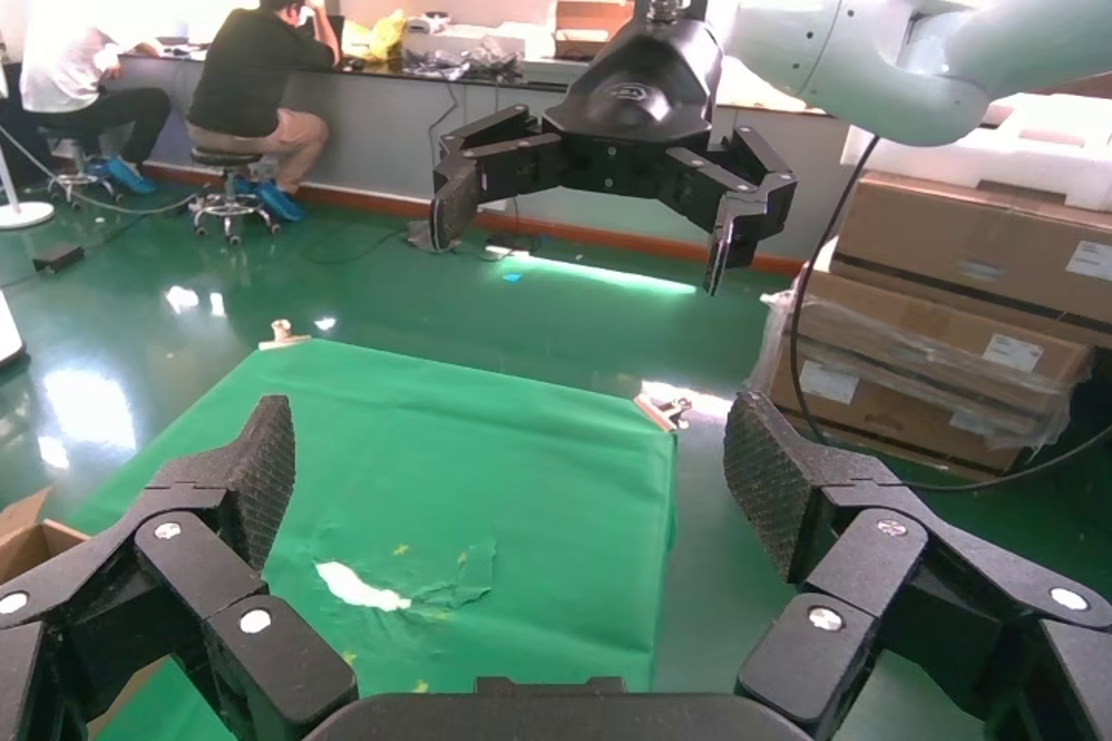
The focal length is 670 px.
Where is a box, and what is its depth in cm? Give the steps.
Pixel: (1006, 255)
Endpoints: (975, 312), (1005, 192)
Apparent size = √((1005 - 975)² + (312 - 192)²) = 124 px
Actual size ≈ 29.4 cm
Distance = focal length · actual size / apparent size = 670 · 29.4 / 124 = 158.9 cm
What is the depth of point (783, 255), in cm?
288.3
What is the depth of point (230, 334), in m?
2.524
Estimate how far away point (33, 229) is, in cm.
328.2
